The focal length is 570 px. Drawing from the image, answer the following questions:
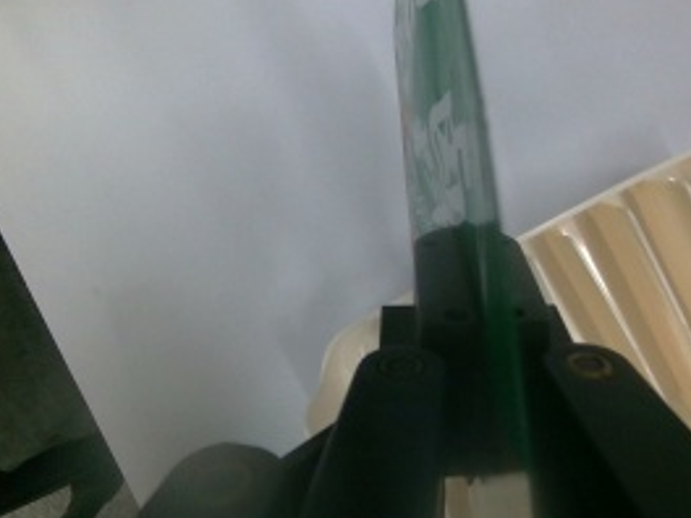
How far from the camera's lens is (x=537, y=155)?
0.30 meters

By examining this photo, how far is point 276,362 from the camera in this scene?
0.34 metres

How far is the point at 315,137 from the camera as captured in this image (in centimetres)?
31.7

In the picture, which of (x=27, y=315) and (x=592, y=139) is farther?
(x=27, y=315)

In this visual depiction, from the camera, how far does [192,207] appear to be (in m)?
0.33

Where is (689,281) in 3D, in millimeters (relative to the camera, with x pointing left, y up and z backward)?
(-178, -12, -275)

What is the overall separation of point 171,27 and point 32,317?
0.27m

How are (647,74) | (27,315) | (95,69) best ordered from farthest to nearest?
(27,315)
(95,69)
(647,74)

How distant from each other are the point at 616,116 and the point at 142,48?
263 millimetres

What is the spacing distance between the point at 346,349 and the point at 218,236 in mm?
100

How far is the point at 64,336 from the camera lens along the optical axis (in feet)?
1.17

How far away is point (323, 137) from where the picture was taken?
316 mm

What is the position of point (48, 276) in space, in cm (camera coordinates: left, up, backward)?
(17.1, -0.9, -35.3)

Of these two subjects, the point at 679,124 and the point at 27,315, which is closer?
the point at 679,124

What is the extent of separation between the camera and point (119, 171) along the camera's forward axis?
0.34m

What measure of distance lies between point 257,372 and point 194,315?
0.05 metres

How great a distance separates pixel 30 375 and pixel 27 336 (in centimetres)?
3.4

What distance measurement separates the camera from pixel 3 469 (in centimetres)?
56.9

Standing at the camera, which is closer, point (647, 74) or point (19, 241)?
point (647, 74)

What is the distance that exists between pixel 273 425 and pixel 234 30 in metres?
0.23

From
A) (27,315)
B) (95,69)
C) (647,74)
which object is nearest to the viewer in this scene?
(647,74)

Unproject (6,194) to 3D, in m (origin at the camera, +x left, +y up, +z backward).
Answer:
(0.193, 0.037, -0.350)

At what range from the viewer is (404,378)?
2.78 inches
